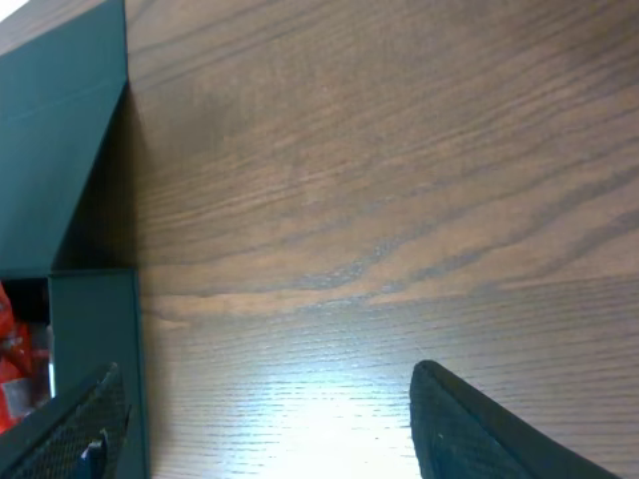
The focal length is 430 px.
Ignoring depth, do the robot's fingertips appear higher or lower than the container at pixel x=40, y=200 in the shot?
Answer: In the shot, the robot's fingertips appear lower than the container at pixel x=40, y=200.
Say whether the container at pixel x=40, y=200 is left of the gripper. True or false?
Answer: True
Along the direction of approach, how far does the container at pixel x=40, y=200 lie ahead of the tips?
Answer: It's 25.3 centimeters.
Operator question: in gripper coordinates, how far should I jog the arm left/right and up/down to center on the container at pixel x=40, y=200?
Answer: The gripper should go 17.9 centimeters to the left and 4.5 centimeters down.
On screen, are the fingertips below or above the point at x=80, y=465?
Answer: The fingertips appear above the point at x=80, y=465 in the picture.
